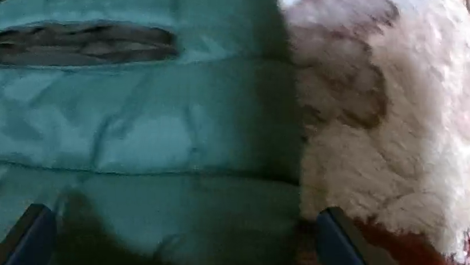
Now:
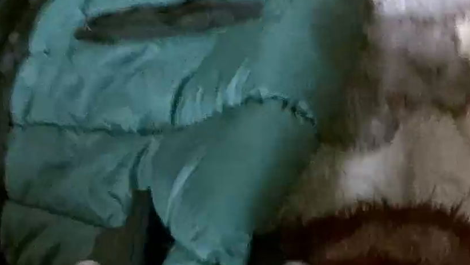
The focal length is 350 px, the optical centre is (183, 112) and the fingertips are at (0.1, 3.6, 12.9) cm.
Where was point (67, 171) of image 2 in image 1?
out of view
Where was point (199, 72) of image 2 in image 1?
[109, 104]
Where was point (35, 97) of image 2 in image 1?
out of view
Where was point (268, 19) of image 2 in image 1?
[180, 44]
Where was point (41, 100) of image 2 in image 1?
out of view
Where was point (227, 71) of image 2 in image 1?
[139, 105]
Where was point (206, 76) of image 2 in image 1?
[117, 109]
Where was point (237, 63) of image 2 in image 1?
[150, 97]
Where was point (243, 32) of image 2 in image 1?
[153, 59]
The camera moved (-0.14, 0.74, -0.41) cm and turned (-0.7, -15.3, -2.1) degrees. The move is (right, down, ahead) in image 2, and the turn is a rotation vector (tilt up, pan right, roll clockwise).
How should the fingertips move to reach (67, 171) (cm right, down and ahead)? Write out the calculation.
In image 1: out of view, so can't triangulate
Estimated depth ≈ 16.4 cm
Right of the camera ≈ -5.7 cm
Down from the camera ≈ 2.9 cm
From the fingertips = (right, down, depth) − fingertips = (-5.7, 2.9, 16.4) − (0.1, 3.6, 12.9) = (-5.8, -0.7, 3.5) cm
Between the fingers? no
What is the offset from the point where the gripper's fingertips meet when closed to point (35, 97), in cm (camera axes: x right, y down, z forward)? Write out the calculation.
In image 1: out of view, so can't triangulate
Estimated depth ≈ 19.4 cm
Right of the camera ≈ -8.7 cm
Down from the camera ≈ -0.9 cm
From the fingertips = (right, down, depth) − fingertips = (-8.7, -0.9, 19.4) − (0.1, 3.6, 12.9) = (-8.8, -4.5, 6.5) cm
Between the fingers? no
